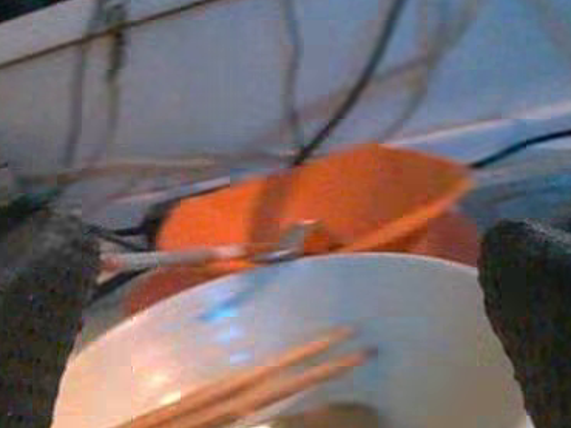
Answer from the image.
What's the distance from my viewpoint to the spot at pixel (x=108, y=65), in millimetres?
It's about 561 millimetres away.
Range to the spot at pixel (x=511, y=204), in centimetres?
The spot at pixel (x=511, y=204) sits about 45 centimetres away.
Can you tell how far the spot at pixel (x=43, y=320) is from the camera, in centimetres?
It's roughly 8 centimetres from the lens.
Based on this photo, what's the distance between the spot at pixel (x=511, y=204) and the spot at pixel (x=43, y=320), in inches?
It's about 16 inches.
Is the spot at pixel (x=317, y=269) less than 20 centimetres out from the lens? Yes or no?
No
